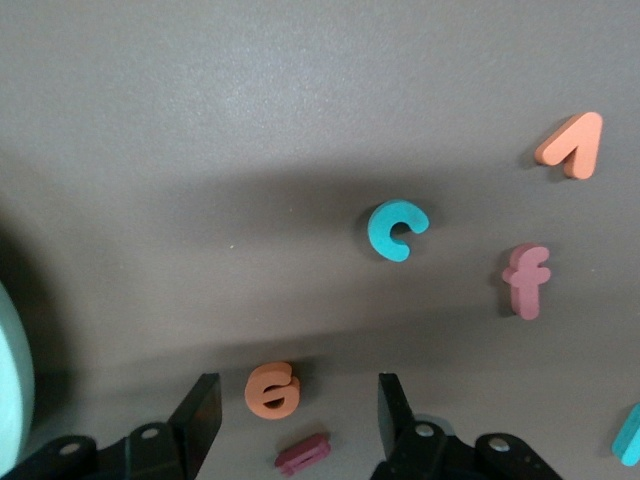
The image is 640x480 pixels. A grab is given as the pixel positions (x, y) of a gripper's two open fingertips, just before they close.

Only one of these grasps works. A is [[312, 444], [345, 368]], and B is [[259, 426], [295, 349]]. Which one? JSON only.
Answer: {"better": "B", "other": "misses"}

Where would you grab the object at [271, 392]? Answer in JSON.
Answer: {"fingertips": [[223, 381], [321, 397]]}

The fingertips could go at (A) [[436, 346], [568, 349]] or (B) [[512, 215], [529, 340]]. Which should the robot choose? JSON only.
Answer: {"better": "B", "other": "misses"}

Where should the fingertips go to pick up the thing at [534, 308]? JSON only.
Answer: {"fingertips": [[461, 254], [585, 299]]}

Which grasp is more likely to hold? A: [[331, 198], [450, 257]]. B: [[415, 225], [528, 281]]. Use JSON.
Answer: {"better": "A", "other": "finger_hits_object"}

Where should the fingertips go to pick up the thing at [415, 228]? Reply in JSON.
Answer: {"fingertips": [[353, 261], [436, 188]]}

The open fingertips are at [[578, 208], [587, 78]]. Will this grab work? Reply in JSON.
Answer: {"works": true}

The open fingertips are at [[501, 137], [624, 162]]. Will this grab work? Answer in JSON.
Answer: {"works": true}

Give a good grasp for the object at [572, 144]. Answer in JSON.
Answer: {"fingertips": [[532, 207], [605, 70]]}

